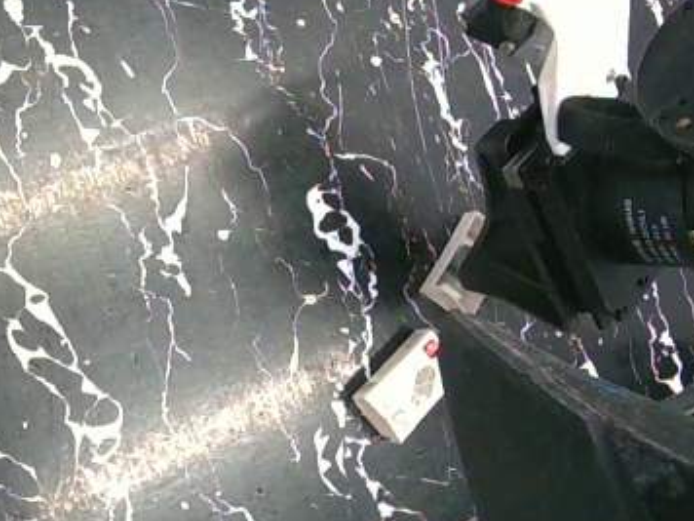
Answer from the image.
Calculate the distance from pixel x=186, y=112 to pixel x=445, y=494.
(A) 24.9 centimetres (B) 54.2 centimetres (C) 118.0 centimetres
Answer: A
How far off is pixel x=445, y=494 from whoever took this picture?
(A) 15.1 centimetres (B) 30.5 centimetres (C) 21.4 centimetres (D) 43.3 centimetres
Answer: D
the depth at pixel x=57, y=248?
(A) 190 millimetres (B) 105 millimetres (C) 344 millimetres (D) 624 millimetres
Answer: C
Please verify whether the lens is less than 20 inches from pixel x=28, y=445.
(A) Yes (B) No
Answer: A
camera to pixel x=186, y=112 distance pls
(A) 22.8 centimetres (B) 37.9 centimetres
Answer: B
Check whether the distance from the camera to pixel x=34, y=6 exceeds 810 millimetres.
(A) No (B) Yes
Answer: A
